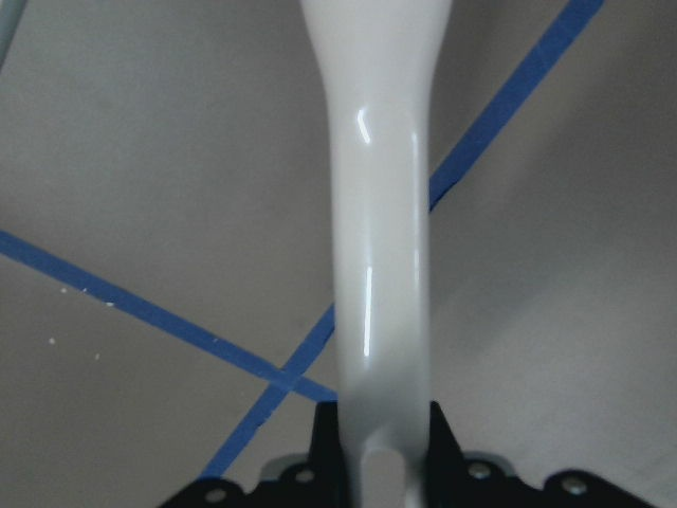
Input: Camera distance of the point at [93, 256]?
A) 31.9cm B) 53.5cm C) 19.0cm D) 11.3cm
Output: C
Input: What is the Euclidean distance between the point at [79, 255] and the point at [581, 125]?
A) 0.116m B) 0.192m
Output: B
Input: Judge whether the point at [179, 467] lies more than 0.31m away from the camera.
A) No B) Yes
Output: A
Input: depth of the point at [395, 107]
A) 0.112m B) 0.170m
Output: A
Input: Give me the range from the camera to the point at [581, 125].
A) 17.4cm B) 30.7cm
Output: A
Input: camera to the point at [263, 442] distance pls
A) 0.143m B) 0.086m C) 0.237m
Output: C
